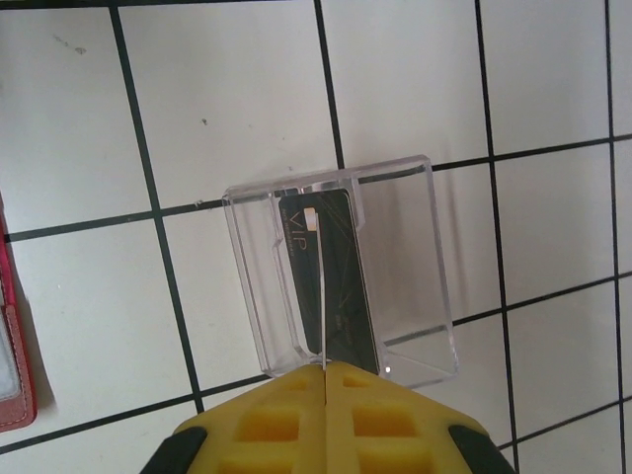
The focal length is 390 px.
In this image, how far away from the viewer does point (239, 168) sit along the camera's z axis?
203mm

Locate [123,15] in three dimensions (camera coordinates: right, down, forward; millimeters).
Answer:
(-90, -106, 181)

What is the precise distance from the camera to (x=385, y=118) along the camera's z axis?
0.729 feet

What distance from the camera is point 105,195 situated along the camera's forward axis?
18.8cm

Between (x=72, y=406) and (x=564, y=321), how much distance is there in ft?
1.020

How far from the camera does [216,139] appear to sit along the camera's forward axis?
0.199 m

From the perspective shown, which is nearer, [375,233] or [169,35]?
[169,35]

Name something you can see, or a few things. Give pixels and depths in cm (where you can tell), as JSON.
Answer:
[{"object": "dark card", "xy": [346, 306], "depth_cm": 17.8}, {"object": "clear box", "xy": [410, 257]}, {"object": "thin card", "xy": [320, 286]}]

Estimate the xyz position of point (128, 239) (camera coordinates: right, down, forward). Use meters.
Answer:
(-0.093, -0.001, 0.193)

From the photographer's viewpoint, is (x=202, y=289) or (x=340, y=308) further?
(x=202, y=289)

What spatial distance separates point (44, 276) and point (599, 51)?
35.7 centimetres

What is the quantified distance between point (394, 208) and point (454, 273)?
0.059m

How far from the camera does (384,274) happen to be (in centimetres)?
23.2

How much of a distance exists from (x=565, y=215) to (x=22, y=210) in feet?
1.047

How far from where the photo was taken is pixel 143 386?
202 mm

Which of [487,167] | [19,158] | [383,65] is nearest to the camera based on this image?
[19,158]

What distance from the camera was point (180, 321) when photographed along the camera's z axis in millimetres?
203

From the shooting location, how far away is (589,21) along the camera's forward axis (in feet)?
0.831
